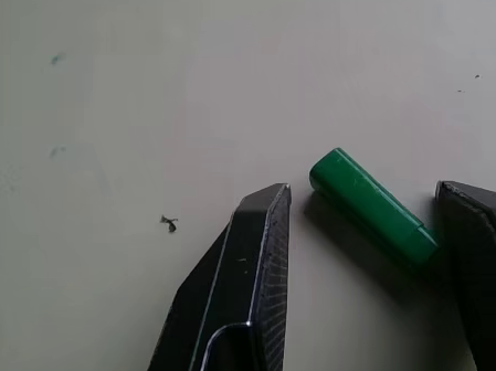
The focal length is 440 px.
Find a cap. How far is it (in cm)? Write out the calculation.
Pixel: (371, 207)
Opposite edges: (319, 161), (429, 259)
Apparent span = √((429 − 319)² + (259 − 161)²) = 147 px
True span ≈ 3.2 cm
Depth = focal length × true span ÷ apparent span = 440 × 3.2 ÷ 147 = 9.6 cm
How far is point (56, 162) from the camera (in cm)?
11.8
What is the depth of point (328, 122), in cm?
11.6
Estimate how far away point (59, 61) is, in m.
0.14
